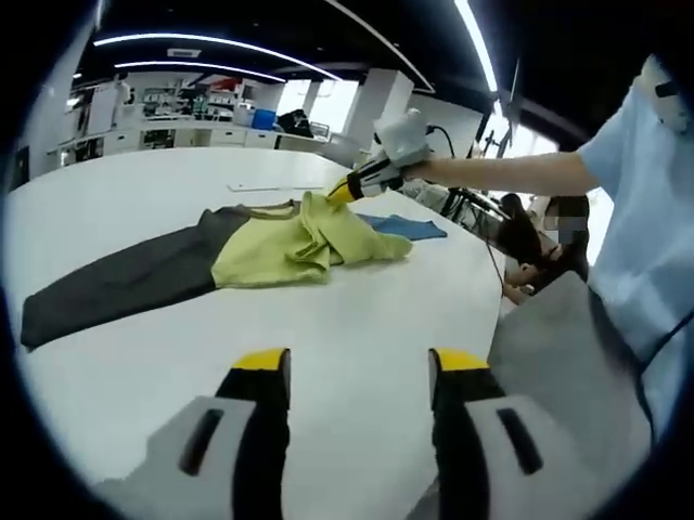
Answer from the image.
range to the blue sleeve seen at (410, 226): 59.7 centimetres.
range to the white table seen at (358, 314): 26.0 centimetres.
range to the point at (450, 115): 416.6 centimetres.
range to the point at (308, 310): 23.9 centimetres.
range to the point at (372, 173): 35.4 centimetres.
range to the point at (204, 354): 14.7 centimetres.
